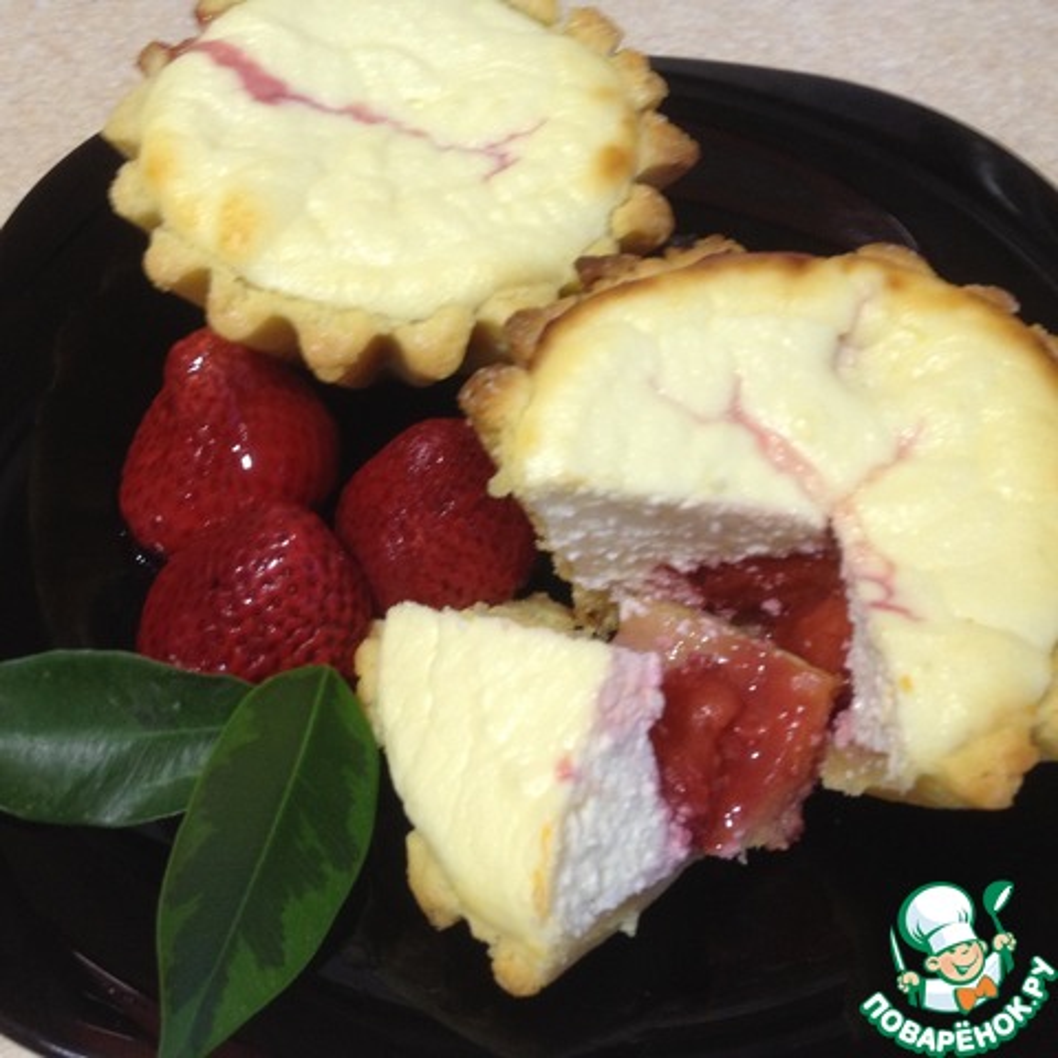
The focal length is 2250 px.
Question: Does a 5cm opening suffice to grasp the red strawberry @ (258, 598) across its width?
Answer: yes

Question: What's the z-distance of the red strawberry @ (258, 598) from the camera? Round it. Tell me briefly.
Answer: About 35cm from the camera.

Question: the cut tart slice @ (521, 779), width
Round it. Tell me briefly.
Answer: roughly 4cm

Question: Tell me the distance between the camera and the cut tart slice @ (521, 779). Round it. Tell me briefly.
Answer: Somewhere near 31cm.

